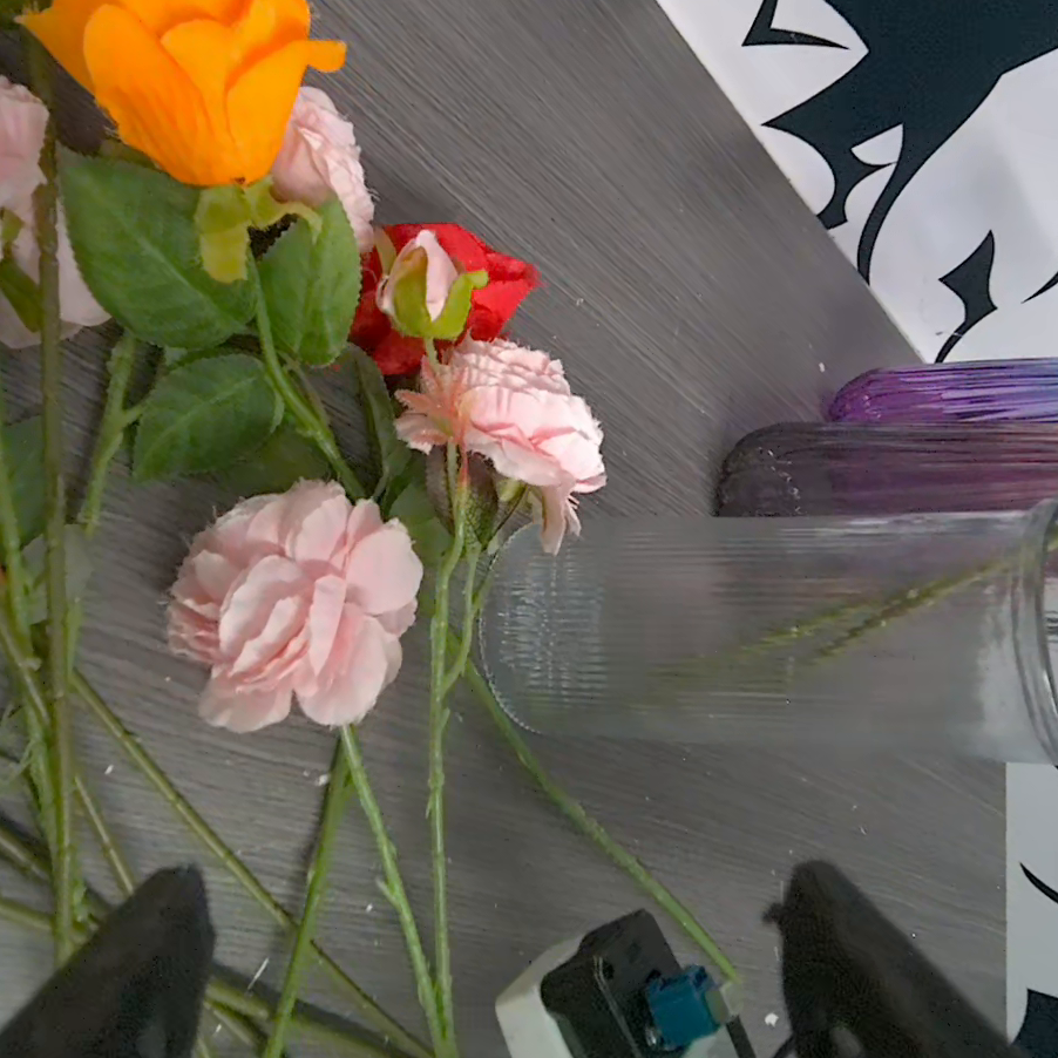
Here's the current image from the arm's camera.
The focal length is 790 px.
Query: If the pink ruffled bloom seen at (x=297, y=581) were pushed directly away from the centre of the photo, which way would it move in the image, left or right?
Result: left
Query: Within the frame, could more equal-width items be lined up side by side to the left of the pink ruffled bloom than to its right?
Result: no
